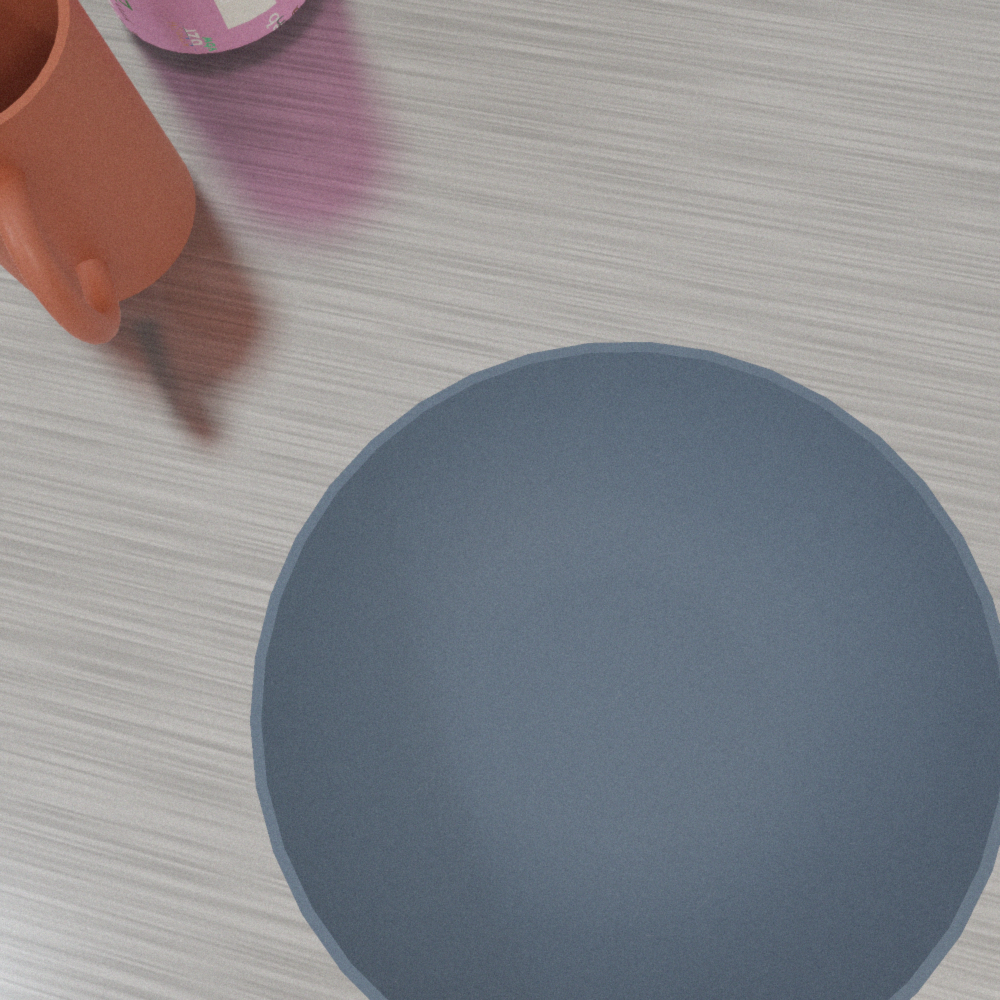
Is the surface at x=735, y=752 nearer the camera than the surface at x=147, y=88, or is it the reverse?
the surface at x=735, y=752
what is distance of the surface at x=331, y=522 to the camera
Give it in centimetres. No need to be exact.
32 cm
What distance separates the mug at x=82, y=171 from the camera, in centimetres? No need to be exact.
33 cm
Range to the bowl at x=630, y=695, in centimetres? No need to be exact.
34 cm
